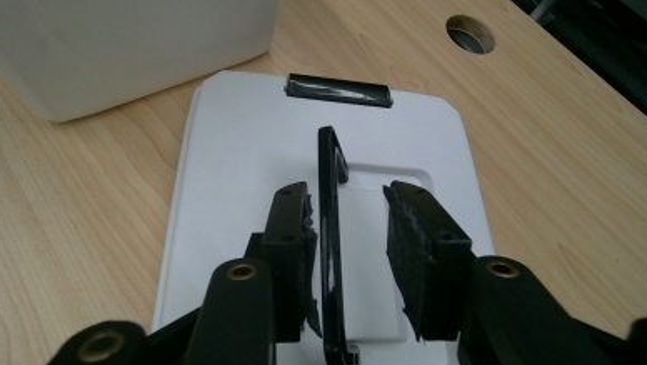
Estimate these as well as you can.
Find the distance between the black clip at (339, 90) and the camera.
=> Roughly 0.230 meters.
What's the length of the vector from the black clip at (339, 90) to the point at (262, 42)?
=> Roughly 0.070 meters.
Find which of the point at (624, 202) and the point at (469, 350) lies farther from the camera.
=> The point at (624, 202).
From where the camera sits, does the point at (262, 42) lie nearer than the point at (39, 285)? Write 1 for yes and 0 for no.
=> 0
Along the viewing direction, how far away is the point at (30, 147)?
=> Roughly 0.199 meters.
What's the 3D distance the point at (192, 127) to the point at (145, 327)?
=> Roughly 0.105 meters.
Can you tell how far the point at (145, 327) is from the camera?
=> Roughly 0.174 meters.
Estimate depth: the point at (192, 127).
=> Roughly 0.198 meters.
